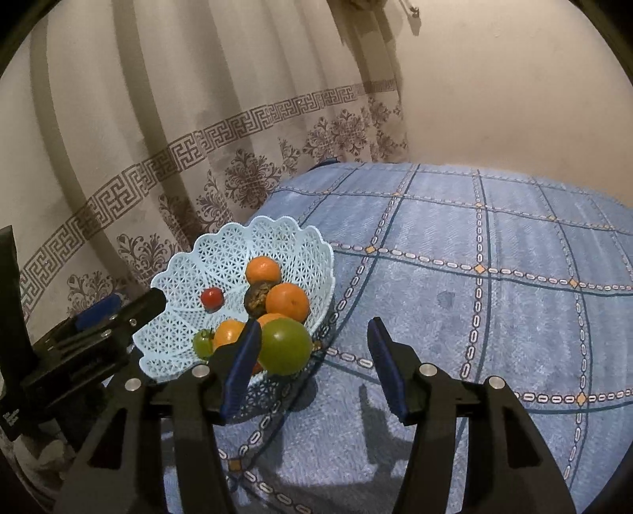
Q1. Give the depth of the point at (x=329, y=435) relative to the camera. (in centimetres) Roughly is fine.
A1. That's 14 centimetres.

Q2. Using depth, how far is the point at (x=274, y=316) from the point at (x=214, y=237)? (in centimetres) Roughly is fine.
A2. ~17 centimetres

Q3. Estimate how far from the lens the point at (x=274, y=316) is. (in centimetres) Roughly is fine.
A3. The point at (x=274, y=316) sits about 17 centimetres away.

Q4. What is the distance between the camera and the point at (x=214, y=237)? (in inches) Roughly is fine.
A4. About 11 inches from the camera.

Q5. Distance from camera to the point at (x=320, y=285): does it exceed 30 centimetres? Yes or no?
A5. No

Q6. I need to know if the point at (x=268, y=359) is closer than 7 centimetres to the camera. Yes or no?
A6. No

